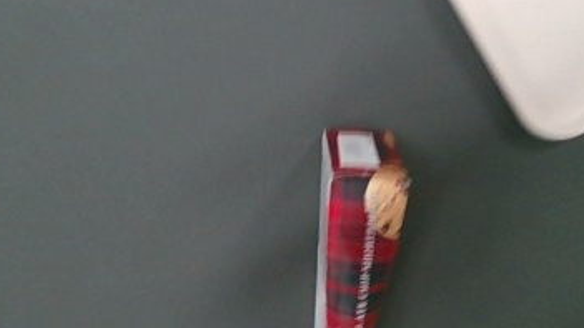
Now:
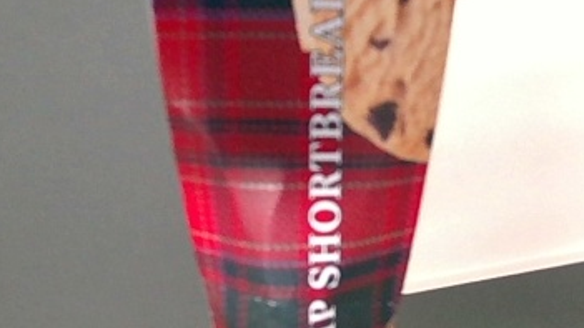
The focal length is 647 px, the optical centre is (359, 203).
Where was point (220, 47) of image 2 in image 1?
moved
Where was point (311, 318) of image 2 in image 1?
moved
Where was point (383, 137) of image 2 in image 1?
moved
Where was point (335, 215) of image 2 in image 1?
moved
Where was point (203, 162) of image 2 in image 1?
moved
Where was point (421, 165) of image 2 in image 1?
moved
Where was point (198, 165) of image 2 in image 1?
moved
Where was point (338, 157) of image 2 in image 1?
moved
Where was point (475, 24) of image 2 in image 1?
out of view
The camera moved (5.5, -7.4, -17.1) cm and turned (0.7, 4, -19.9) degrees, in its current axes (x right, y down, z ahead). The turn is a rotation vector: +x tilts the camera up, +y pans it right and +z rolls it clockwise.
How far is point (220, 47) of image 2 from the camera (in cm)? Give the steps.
Match in image 1: it moved, so can't triangulate
Estimated depth ≈ 8.4 cm
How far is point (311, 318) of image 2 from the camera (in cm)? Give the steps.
Match in image 1: it moved, so can't triangulate
Estimated depth ≈ 9.7 cm
